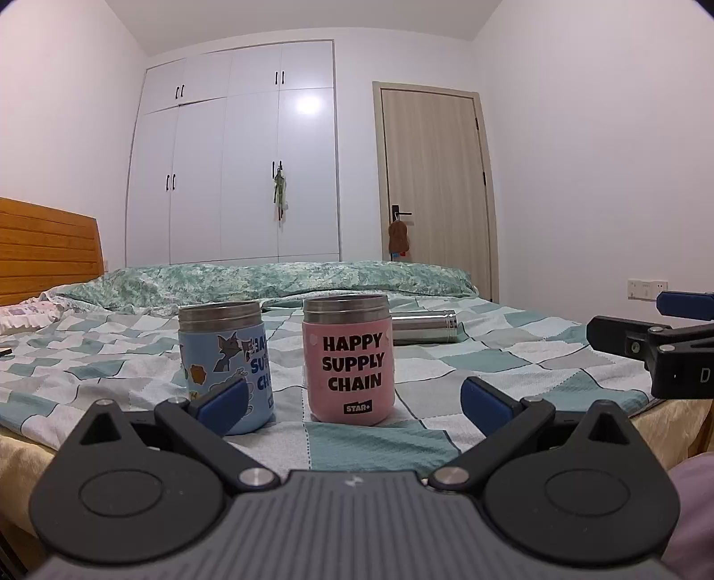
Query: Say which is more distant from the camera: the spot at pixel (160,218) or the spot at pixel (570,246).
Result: the spot at pixel (160,218)
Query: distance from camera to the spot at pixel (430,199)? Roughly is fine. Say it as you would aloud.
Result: eight feet
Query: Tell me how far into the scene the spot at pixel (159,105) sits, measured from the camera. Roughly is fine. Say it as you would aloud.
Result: seven feet
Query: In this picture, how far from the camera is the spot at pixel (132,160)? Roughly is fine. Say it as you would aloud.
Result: seven feet
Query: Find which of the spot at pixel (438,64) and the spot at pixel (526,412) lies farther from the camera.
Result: the spot at pixel (438,64)
